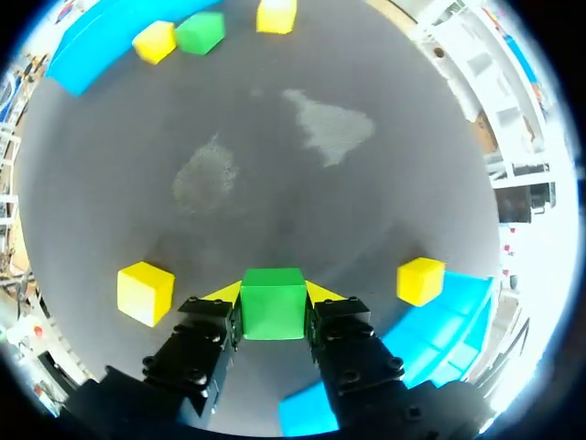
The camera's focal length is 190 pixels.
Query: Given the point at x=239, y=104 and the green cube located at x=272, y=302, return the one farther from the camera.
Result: the point at x=239, y=104
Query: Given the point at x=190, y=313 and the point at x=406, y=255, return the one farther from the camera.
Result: the point at x=406, y=255
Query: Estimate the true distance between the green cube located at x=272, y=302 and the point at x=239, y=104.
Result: 12.8 cm
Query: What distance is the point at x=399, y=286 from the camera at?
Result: 13.2 cm
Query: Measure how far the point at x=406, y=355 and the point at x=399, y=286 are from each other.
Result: 6.1 cm
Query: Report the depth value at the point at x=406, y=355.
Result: 9.7 cm
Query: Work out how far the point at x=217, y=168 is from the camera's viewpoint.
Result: 11.8 cm
